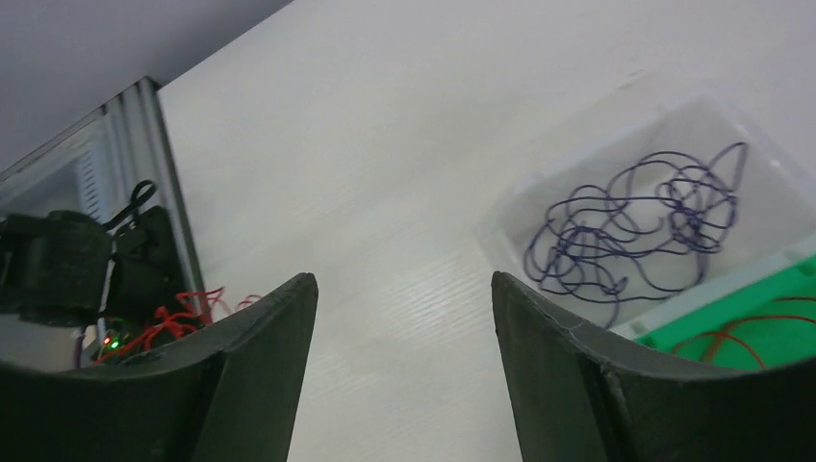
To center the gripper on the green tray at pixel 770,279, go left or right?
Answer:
The answer is right.
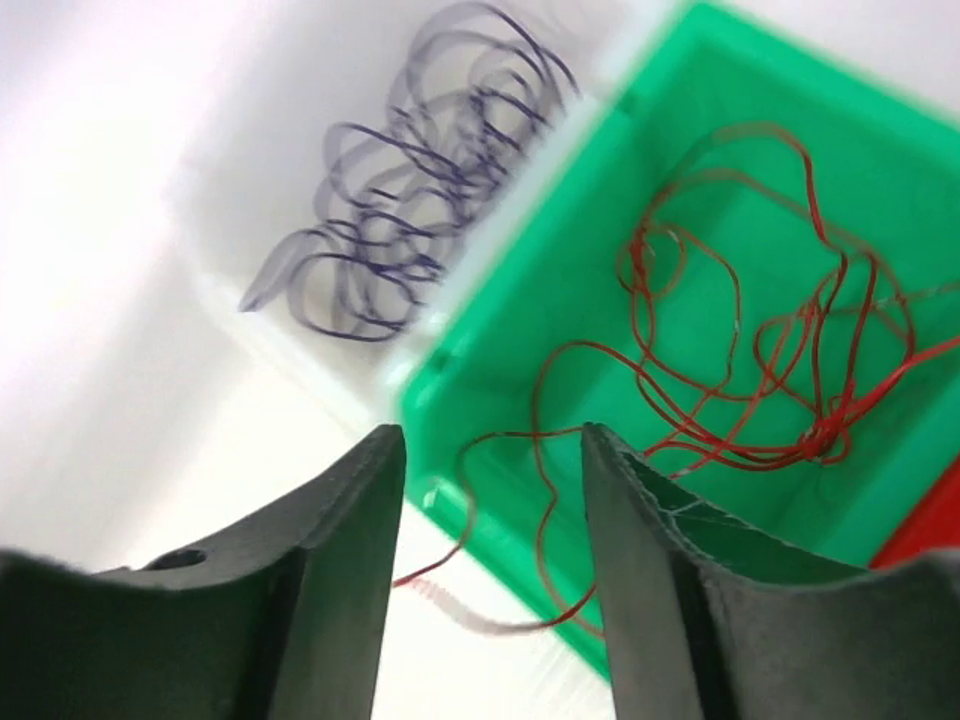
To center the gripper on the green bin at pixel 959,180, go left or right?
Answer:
The answer is right.
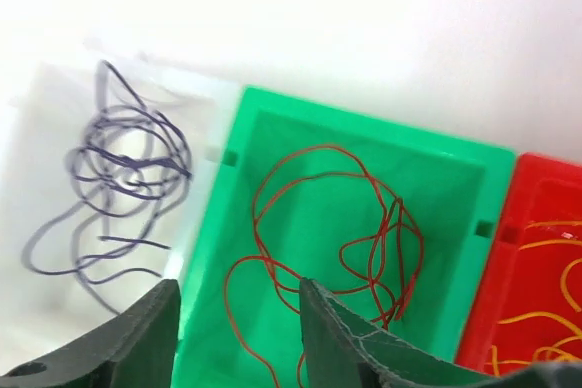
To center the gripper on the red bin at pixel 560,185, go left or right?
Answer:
The answer is right.
